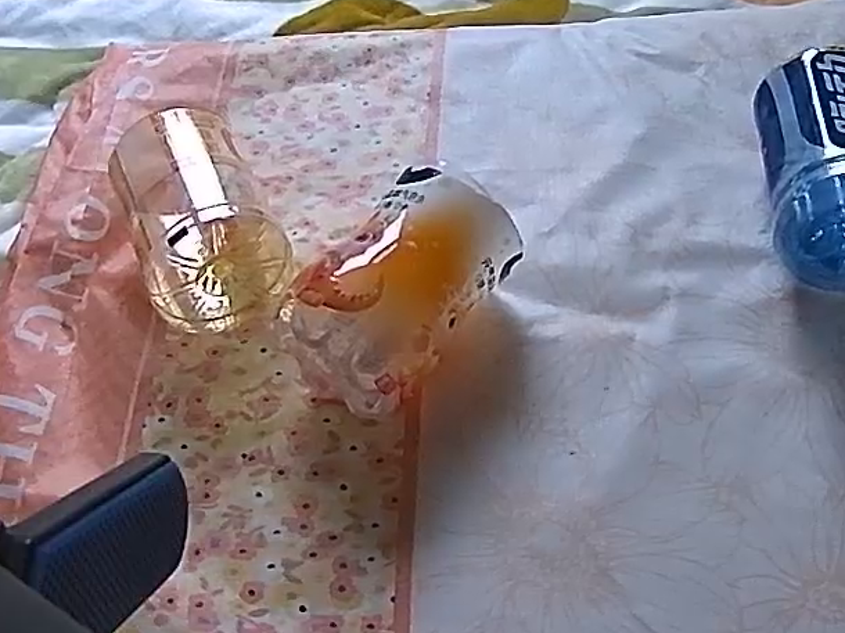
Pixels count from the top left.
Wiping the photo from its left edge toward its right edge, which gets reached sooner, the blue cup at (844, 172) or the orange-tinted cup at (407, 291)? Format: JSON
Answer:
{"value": "the orange-tinted cup"}
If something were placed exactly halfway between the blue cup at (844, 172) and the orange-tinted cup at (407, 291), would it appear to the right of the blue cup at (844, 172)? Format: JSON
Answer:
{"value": "no"}
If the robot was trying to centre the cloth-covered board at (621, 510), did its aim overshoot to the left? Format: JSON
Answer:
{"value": "yes"}
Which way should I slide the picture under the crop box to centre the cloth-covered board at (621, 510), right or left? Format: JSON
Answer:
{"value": "left"}
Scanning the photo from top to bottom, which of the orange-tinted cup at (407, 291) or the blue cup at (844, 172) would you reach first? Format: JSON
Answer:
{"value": "the blue cup"}
